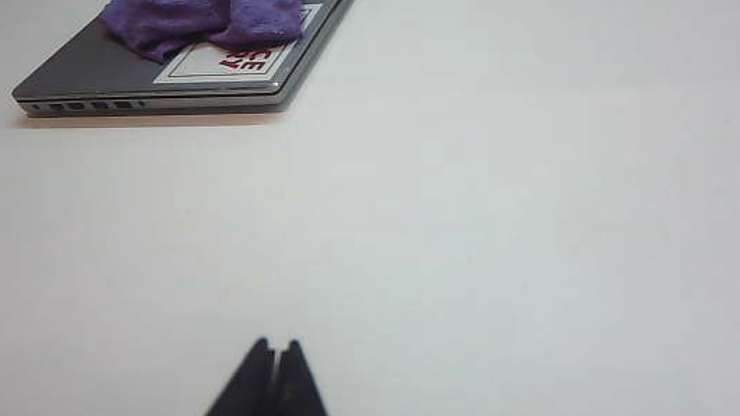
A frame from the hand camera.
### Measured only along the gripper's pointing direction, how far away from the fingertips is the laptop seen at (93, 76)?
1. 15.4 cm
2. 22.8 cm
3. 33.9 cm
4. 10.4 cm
3.

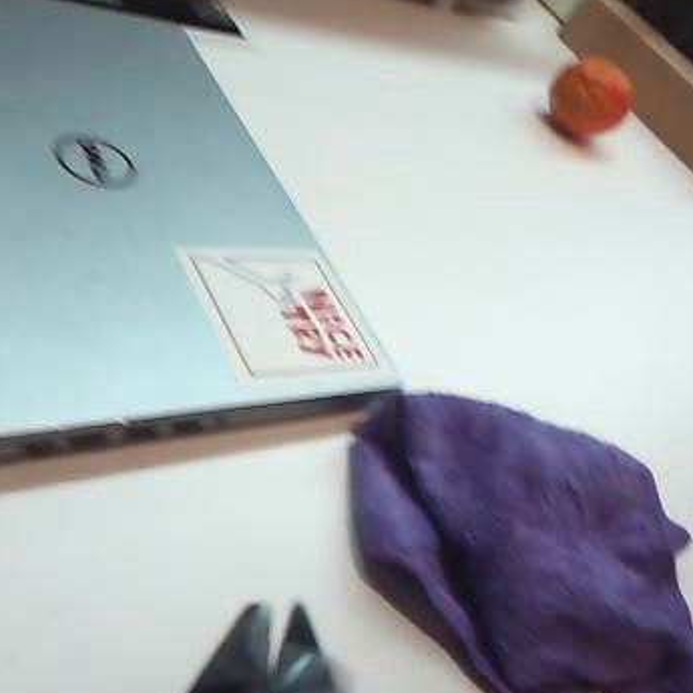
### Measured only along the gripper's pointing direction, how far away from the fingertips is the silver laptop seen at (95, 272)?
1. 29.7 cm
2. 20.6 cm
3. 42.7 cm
1.

